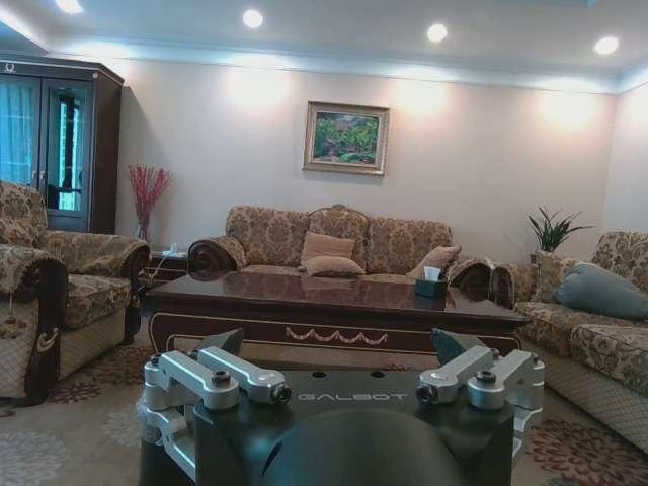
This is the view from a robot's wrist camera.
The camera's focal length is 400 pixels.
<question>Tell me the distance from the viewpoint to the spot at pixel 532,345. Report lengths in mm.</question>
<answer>about 2343 mm</answer>
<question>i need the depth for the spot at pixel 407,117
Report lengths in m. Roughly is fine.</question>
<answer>about 3.85 m</answer>
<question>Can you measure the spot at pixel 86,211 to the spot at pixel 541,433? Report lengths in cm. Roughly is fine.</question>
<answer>about 368 cm</answer>
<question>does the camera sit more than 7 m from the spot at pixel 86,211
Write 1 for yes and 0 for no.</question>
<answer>0</answer>
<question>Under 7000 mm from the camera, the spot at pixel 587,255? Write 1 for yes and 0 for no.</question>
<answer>1</answer>
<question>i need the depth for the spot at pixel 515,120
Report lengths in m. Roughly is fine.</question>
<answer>about 3.85 m</answer>
